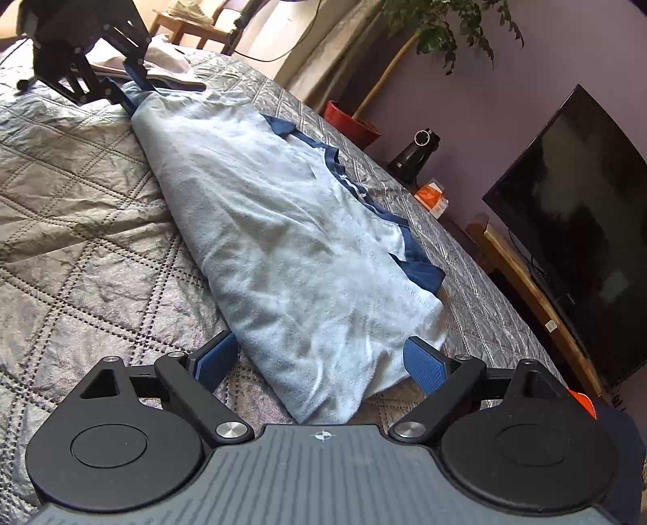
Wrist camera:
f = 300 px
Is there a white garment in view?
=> yes
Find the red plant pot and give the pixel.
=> (x=348, y=121)
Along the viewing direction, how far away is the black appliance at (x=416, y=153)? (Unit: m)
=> ~1.095 m
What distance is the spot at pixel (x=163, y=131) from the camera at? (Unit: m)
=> ~0.208 m
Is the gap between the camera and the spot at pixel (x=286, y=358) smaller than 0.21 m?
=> yes
